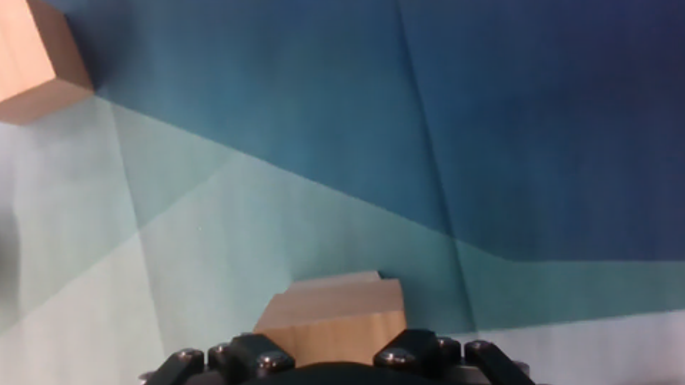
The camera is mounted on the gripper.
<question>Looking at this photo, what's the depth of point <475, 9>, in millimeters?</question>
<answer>437</answer>
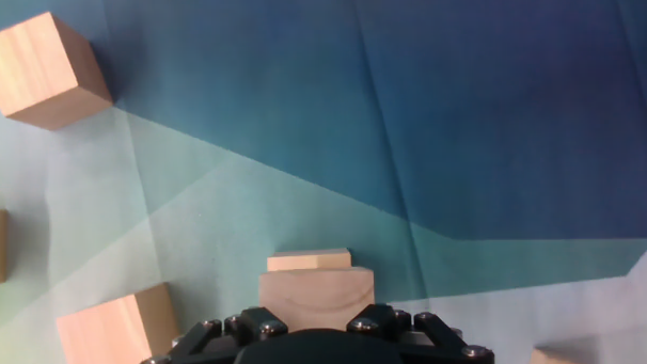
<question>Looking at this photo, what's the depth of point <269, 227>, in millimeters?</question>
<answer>398</answer>
